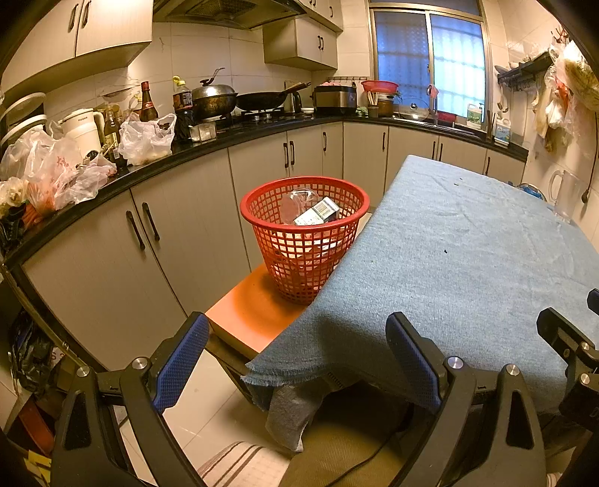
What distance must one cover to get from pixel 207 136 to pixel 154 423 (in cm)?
85.7

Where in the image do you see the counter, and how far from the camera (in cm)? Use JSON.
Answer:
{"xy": [209, 147], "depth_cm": 68.4}

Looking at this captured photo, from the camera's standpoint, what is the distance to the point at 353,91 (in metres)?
1.44

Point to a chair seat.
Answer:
(337, 452)

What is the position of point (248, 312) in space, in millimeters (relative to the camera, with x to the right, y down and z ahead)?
(-91, 115, 405)

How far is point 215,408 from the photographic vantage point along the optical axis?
693mm

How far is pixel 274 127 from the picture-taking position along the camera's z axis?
3.051 feet

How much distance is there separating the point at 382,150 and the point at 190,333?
1.74m

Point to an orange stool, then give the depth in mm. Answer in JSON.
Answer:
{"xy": [251, 310], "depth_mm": 410}

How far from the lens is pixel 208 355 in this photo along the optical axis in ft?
2.92

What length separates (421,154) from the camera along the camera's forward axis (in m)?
1.36

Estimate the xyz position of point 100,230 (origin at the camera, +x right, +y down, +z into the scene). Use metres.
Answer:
(-0.528, -0.051, 0.446)

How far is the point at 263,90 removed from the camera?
1444mm

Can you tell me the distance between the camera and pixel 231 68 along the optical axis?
3.712ft

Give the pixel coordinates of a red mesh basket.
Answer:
[304, 235]

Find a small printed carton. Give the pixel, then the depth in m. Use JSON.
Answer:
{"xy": [318, 214], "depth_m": 0.400}

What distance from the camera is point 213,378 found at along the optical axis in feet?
2.63

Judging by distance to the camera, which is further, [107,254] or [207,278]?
[207,278]

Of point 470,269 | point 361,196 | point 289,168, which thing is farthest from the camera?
point 289,168

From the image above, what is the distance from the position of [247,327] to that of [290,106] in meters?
1.83

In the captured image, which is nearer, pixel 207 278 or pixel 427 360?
pixel 427 360

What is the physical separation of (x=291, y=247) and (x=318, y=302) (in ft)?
0.46
